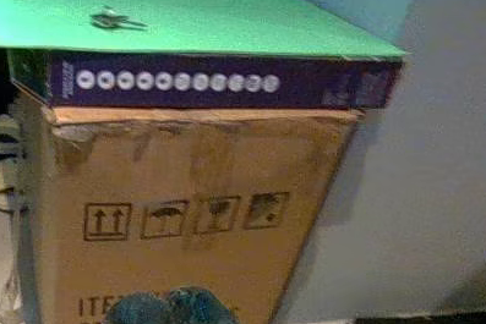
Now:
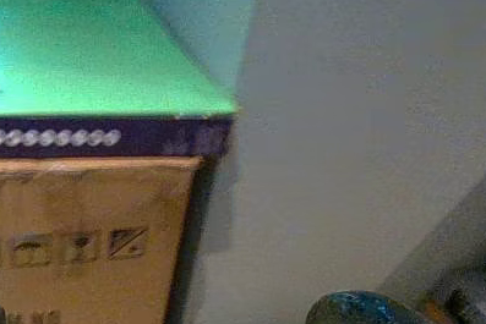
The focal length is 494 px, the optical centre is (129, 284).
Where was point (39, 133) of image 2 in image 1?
[191, 77]
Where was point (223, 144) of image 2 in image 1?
[385, 95]
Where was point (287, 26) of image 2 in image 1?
out of view
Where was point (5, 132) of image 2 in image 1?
[153, 75]
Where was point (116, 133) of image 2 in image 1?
[273, 80]
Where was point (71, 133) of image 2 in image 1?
[226, 78]
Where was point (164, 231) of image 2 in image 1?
[307, 197]
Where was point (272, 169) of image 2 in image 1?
[415, 127]
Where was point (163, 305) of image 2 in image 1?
[282, 282]
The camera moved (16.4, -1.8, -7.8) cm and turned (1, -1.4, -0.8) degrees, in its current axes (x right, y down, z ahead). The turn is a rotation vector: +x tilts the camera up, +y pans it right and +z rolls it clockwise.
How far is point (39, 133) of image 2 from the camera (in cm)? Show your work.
Same point in image 1: (191, 77)
Lens distortion: small
With the camera's turn undone = (191, 77) rotated by (-1, 1.4, 0.8) degrees = (206, 87)
Shift in x = 206 - 39 = 167 px
Pixels from centre = 206 - 129 = 77 px
Depth = (focal length * move right - pixels from centre * move ahead) / shift = (494 * 16.4 - 77 * (-7.8)) / 167 = (8101.6 - (-600.6)) / 167 = 8702.2 / 167 = 52.1 cm
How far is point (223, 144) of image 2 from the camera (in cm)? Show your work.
Same point in image 1: (385, 95)
Lens distortion: small
With the camera's turn undone = (385, 95) rotated by (-1, 1.4, 0.8) degrees = (401, 106)
Shift in x = 401 - 223 = 178 px
Pixels from centre = 401 - 129 = 272 px
Depth = (focal length * move right - pixels from centre * move ahead) / shift = (494 * 16.4 - 272 * (-7.8)) / 178 = (8101.6 - (-2121.6)) / 178 = 10223.2 / 178 = 57.4 cm
